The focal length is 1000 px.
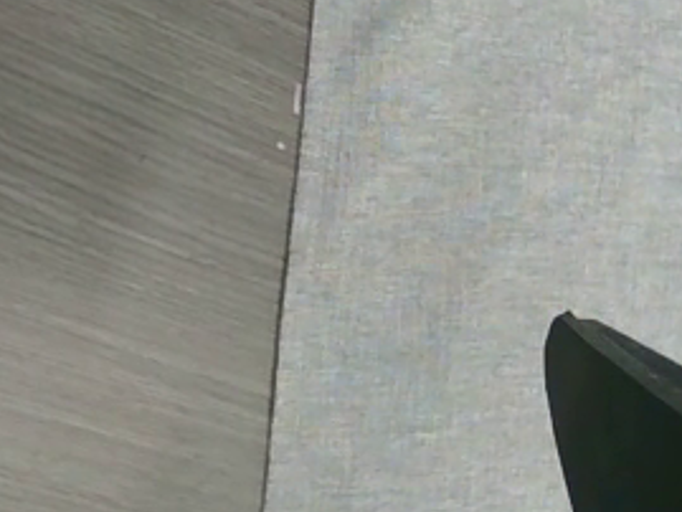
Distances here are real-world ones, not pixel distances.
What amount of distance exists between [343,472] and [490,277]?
9.3 cm

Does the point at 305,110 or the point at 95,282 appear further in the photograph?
the point at 305,110

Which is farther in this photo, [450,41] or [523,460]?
[523,460]

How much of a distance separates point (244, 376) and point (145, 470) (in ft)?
0.15

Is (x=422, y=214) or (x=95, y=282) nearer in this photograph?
(x=95, y=282)

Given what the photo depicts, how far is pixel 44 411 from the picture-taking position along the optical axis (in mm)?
327

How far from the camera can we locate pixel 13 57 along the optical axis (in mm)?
311

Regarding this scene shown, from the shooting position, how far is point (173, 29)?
1.086 ft

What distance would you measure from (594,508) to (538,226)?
27.1 cm

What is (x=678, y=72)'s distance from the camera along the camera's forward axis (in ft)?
1.36

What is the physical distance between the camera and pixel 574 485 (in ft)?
0.46

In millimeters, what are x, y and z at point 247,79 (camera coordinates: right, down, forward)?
(-33, -61, 343)

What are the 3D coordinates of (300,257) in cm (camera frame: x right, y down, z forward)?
(-1.5, 0.0, 35.7)

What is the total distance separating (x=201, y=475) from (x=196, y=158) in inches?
4.37

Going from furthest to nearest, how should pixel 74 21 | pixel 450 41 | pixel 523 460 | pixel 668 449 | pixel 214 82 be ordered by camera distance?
pixel 523 460 → pixel 450 41 → pixel 214 82 → pixel 74 21 → pixel 668 449

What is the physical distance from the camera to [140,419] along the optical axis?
1.117 feet

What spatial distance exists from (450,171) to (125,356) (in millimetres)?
138

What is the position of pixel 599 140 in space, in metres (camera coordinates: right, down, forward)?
(0.103, -0.046, 0.402)

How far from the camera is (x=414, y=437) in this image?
384 millimetres

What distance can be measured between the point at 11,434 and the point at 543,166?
0.22 metres

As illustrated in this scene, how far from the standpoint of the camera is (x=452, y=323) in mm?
385

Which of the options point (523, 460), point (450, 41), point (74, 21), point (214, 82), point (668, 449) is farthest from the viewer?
point (523, 460)

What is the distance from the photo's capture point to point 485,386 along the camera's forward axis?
0.39m
